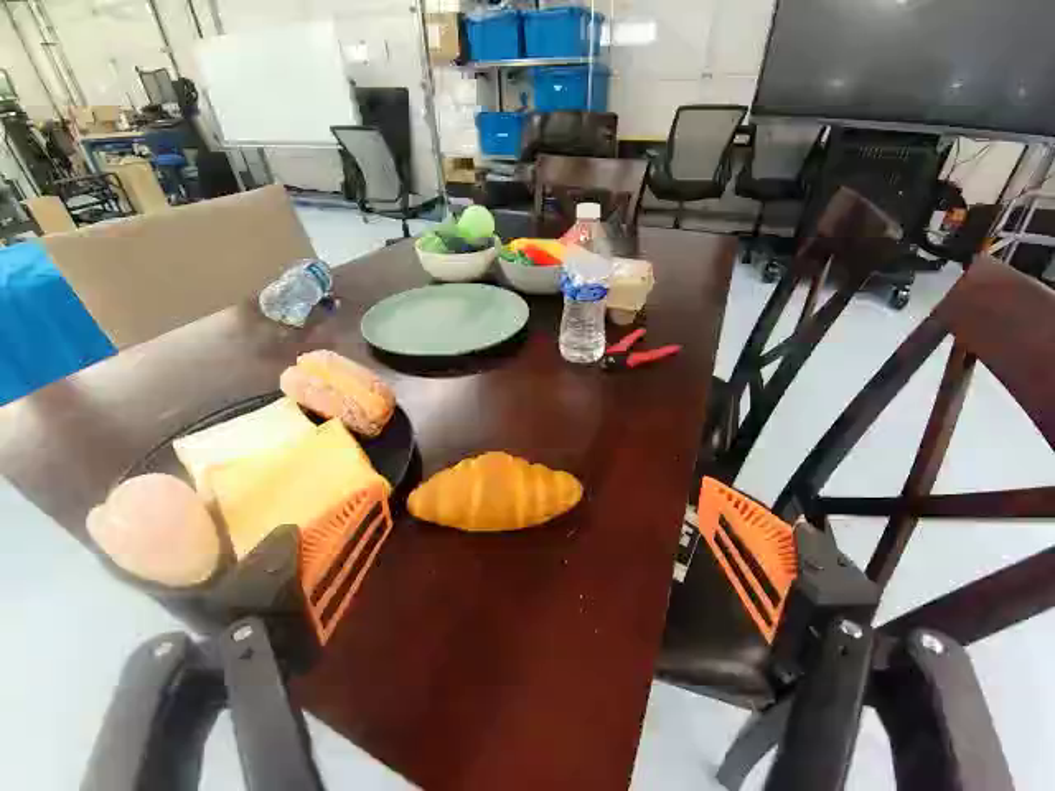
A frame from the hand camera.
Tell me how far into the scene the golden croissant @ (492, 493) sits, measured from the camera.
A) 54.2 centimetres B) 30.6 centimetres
B

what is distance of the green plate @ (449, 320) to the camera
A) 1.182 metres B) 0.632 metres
B

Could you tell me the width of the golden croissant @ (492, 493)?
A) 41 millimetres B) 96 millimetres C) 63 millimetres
C

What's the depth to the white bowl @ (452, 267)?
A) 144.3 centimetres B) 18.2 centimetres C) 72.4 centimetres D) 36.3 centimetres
C

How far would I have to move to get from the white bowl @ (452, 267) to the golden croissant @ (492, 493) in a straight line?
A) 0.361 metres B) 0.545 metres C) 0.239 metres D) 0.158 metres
B

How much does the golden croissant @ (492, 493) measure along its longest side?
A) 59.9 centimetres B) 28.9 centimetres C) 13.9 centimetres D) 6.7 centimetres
C

